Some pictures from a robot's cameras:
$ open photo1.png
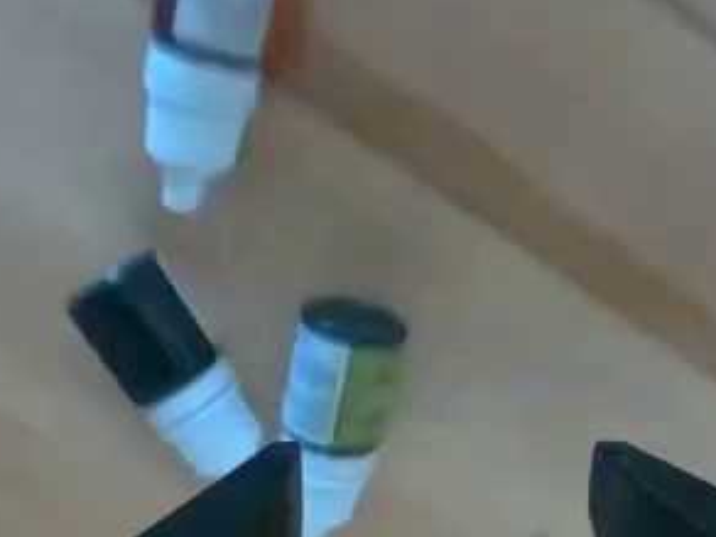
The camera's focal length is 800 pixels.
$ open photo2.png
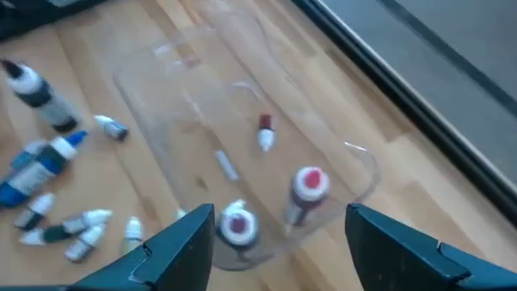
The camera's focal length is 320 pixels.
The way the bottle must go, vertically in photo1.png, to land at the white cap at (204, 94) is up.
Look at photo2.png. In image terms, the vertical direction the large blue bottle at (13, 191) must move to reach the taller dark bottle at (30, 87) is up.
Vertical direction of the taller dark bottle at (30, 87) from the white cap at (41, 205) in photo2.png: up
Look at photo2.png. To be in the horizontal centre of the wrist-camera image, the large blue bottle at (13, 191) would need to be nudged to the right.
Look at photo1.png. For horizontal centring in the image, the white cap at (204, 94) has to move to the right.
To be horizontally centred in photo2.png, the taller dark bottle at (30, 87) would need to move right.
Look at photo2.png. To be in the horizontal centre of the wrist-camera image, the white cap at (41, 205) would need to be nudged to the right.
